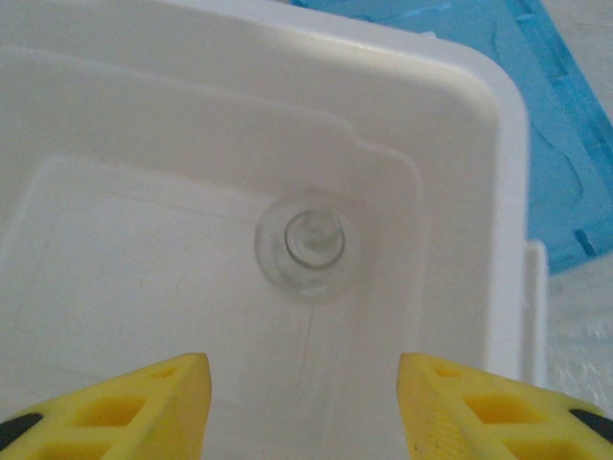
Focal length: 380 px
Operator: If you stood in front of the camera facing into its lens, which hand would be on the side of the white tub at 158,120: left or right?
A) right B) left
Robot: A
Operator: To slide the blue lid at 513,33 toward the centre of the photo, which side of it should you push on, right or left?
A) left B) right
Robot: B
Operator: After mirroring the image top-to-bottom, on which side of the gripper, right or left, would the blue lid at 513,33 sit?
A) right B) left
Robot: A
